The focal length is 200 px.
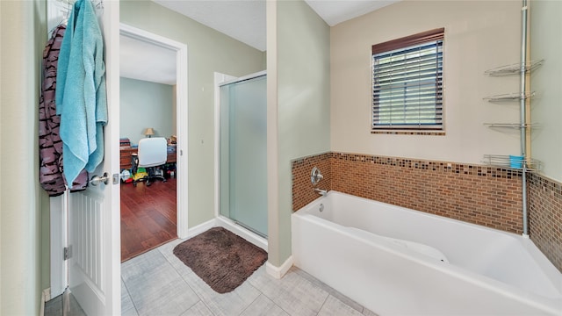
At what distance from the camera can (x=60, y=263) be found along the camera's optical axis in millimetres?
1418

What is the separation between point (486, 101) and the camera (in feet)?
5.08

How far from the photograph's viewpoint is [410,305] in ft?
3.93

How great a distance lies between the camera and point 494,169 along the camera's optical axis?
1536 millimetres

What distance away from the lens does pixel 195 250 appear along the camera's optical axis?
6.59 feet

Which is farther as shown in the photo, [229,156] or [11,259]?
[229,156]

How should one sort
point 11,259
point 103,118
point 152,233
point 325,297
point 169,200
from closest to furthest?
point 11,259 → point 103,118 → point 325,297 → point 152,233 → point 169,200

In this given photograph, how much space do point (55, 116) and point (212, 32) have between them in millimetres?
1863

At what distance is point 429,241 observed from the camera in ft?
5.64

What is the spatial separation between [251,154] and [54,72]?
1.50 metres

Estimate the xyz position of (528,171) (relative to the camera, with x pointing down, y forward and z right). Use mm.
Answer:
(93, 1395, 1690)

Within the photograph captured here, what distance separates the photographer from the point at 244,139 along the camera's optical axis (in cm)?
229

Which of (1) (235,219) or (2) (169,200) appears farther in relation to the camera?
(2) (169,200)

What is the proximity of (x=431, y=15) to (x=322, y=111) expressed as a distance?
1.18 meters

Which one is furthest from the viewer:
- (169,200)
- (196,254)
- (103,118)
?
(169,200)

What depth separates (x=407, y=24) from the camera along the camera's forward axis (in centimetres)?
183

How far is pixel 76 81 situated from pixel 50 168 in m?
0.50

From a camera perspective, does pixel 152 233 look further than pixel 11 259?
Yes

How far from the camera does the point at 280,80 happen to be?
1.60 metres

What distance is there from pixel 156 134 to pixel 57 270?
4.94 meters

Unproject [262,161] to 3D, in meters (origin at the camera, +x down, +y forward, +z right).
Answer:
(0.03, 2.12, -0.20)

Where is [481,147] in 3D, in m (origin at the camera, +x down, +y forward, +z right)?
(-0.09, 1.58, 1.56)

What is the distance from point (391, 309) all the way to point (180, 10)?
3.09m
